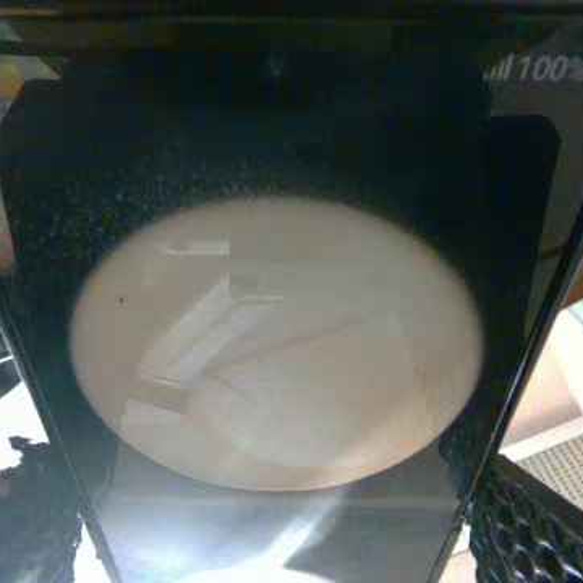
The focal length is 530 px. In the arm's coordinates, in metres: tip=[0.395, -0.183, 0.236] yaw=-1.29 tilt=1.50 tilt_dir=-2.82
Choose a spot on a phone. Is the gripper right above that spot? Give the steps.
Phone: pixel (280, 370)
Where the gripper would land: (278, 477)
Error right in the image ~ 0.016 m
Error up in the image ~ 0.010 m
Image right, in the arm's axes = (cos(yaw), sin(yaw)) = (cos(-1.29), sin(-1.29)) = (0.277, -0.961)
Image up, in the arm's axes = (-sin(yaw), cos(yaw)) = (0.961, 0.277)
Move = error right * image right + error up * image up = 0.016 * (0.277, -0.961) + 0.010 * (0.961, 0.277) = (0.014, -0.013) m
Goal = tip + move = (0.395, -0.183) + (0.014, -0.013) = (0.409, -0.196) m
Length of the move = sqrt(0.014**2 + (-0.013)**2) = 0.019 m
Lined up (within 0.02 m)? 0.019 < 0.02, so yes
